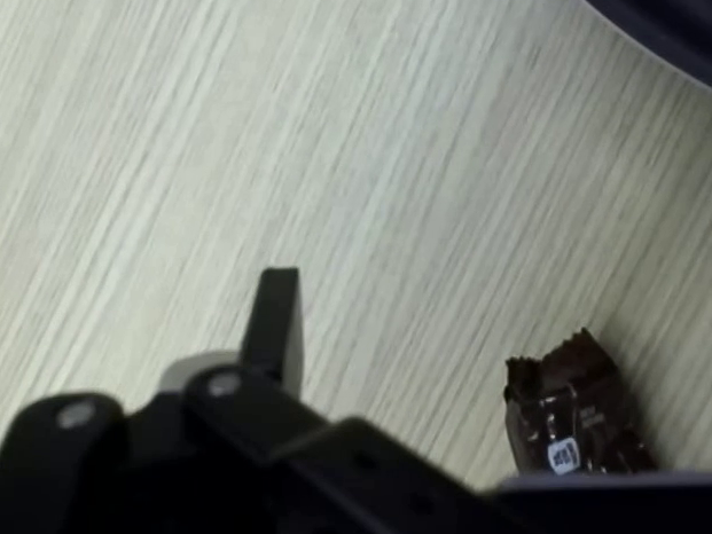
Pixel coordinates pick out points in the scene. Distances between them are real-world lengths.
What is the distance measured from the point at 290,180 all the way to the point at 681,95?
115 millimetres

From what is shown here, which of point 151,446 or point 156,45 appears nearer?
point 151,446

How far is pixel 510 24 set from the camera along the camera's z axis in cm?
23.6

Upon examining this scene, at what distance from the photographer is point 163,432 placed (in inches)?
4.55

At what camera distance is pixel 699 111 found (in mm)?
218

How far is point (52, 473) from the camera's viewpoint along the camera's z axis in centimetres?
9.9

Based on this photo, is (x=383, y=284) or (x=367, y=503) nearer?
(x=367, y=503)

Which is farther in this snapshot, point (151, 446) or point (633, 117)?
point (633, 117)

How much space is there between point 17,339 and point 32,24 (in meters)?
0.11

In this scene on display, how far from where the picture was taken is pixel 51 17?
29.4 centimetres

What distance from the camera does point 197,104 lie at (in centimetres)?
27.2

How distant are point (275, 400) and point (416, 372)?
0.440ft

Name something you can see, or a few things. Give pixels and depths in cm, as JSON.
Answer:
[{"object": "brown packet", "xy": [578, 407], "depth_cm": 21.0}]

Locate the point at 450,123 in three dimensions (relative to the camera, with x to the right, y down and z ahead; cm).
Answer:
(2.7, -4.2, 24.2)

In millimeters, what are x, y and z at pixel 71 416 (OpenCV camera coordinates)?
(-36, 19, 108)

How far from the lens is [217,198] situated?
269 mm

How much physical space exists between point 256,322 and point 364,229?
0.12 meters

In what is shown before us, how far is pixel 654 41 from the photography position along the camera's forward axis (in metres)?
0.17
